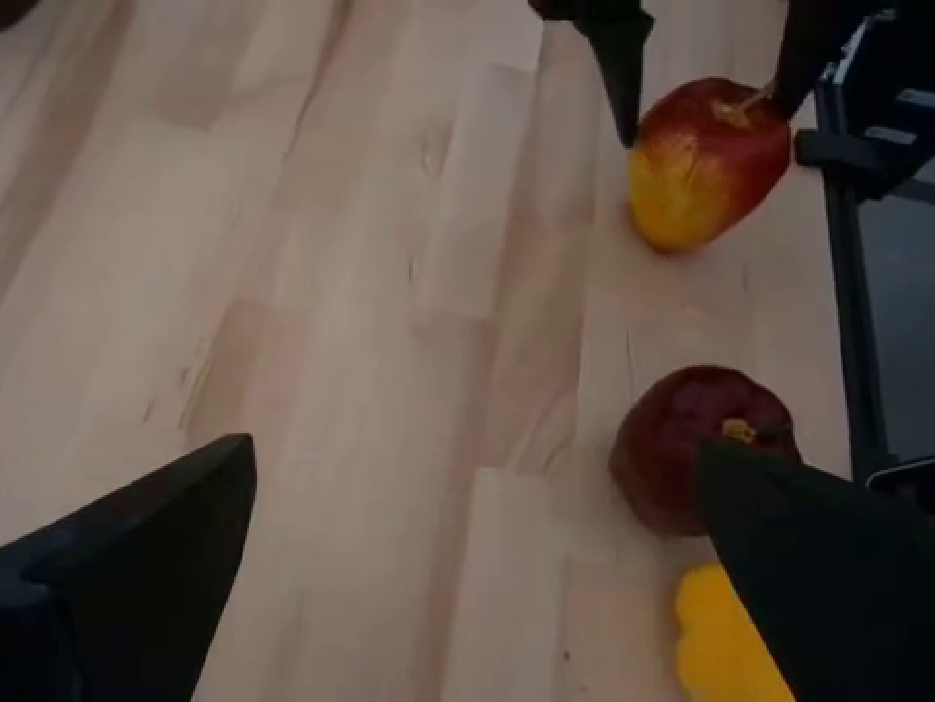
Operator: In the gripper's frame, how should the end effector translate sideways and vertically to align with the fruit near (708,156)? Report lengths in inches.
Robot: Move the gripper 5.0 in right and 1.7 in up.
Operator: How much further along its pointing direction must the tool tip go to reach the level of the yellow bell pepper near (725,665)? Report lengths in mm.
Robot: Around 80 mm to go.
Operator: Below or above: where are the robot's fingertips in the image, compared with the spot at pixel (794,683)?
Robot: In the image, the robot's fingertips are above the spot at pixel (794,683).
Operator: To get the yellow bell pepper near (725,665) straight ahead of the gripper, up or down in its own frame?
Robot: Move down.
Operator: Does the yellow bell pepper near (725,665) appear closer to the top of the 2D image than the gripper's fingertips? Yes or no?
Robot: No.
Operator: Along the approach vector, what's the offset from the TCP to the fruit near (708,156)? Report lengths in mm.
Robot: About 225 mm.
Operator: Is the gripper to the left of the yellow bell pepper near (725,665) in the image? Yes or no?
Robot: Yes.
